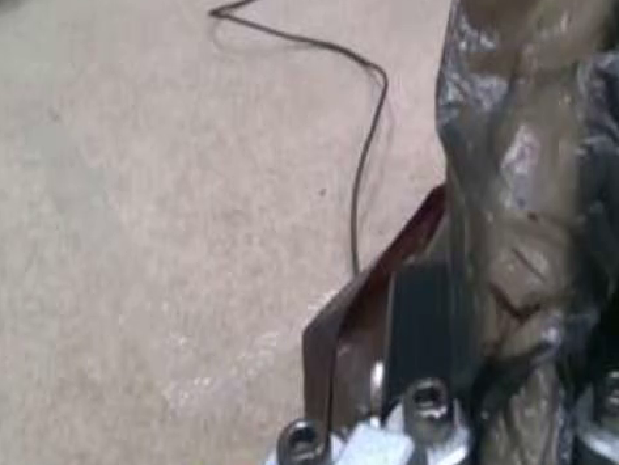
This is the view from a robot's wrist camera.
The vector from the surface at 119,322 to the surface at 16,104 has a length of 0.48 metres.
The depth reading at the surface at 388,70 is 1.08 metres.
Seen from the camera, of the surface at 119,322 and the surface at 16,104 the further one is the surface at 16,104.
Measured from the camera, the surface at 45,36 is 1.26 metres away.
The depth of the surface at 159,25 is 1.25 metres.
